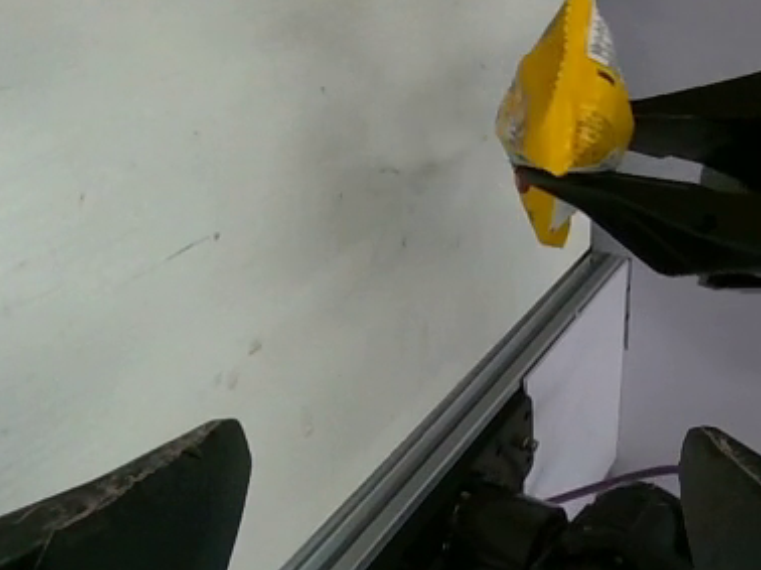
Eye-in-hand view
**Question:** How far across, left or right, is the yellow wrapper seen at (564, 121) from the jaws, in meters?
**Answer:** Right by 0.028 m.

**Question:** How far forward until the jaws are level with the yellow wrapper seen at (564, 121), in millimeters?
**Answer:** Approximately 124 mm.

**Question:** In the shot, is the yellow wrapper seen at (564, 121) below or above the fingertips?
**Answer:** Above.

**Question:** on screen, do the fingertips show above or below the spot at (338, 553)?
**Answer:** Above.

